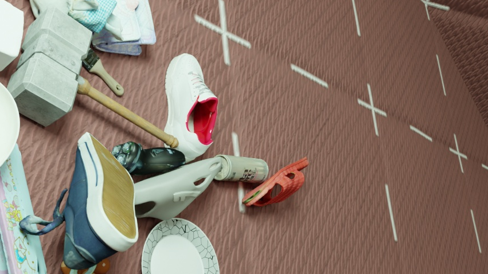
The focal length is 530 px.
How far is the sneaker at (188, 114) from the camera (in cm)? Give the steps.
Edges: (188, 53), (188, 162)
True size across the line of sight ≈ 21.4 cm
Size in pixels = 162 - 53 = 109 px
Distance = focal length · true size / size in pixels = 530 · 21.4 / 109 = 104.1 cm
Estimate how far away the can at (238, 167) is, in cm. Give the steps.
Edges: (218, 172), (267, 175)
True size across the line of sight ≈ 10.6 cm
Size in pixels = √((267 - 218)² + (175 - 172)²) = 49 px
Distance = focal length · true size / size in pixels = 530 · 10.6 / 49 = 114.7 cm
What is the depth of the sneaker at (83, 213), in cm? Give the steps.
Edges: (101, 143), (27, 233)
True size across the line of sight ≈ 17.1 cm
Size in pixels = √((101 - 27)² + (233 - 143)²) = 117 px
Distance = focal length · true size / size in pixels = 530 · 17.1 / 117 = 77.5 cm
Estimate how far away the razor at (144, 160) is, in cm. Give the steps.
Edges: (111, 151), (185, 163)
True size across the line of sight ≈ 13.2 cm
Size in pixels = √((185 - 111)² + (163 - 151)²) = 75 px
Distance = focal length · true size / size in pixels = 530 · 13.2 / 75 = 93.3 cm
